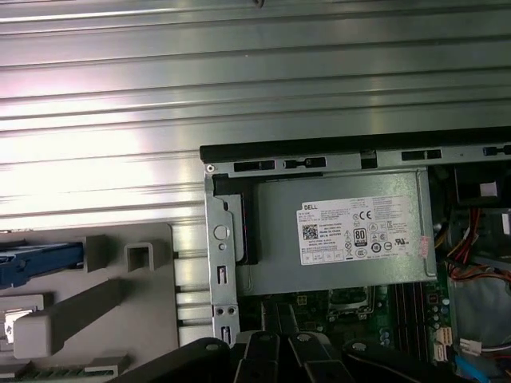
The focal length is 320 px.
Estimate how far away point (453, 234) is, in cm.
33.8
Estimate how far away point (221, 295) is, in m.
0.199
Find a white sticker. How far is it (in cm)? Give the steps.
Location: (354, 229)
Edge pixels: (299, 234), (409, 224)
Size in the image = √((409 - 299)² + (234 - 224)²) = 110 px
Physical size ≈ 7.7 cm
Depth = focal length × physical size / size in the image = 320 × 7.7 / 110 = 22.4 cm
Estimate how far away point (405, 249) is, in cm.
21.6
